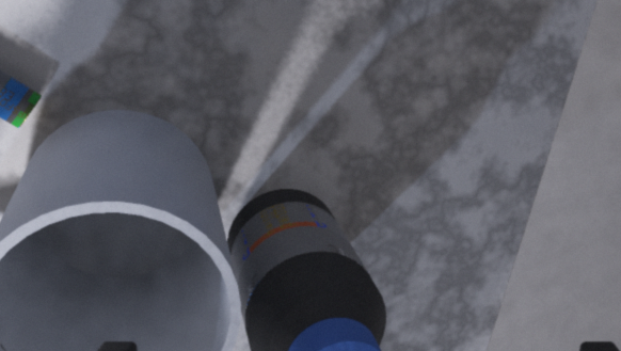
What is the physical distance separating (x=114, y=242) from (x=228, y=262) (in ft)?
0.33

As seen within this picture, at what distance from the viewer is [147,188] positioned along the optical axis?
0.642 feet

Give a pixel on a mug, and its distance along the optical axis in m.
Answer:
(92, 273), 0.282 m

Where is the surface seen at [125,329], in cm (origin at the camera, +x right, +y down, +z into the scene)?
(-6.5, 5.4, 25.0)

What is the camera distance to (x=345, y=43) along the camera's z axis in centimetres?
27.5

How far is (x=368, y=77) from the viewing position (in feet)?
0.93

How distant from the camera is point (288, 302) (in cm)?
22.1

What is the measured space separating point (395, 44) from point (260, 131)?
66 mm

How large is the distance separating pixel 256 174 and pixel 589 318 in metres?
1.42

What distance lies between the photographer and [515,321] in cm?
146.8

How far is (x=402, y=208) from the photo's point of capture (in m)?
0.31

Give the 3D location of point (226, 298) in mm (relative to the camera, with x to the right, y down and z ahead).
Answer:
(-25, 37, 209)

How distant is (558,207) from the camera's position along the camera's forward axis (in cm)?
139.0

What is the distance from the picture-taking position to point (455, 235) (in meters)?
0.32

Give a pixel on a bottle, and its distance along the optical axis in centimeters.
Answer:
[308,304], 21.8 centimeters

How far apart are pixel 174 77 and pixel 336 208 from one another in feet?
0.29
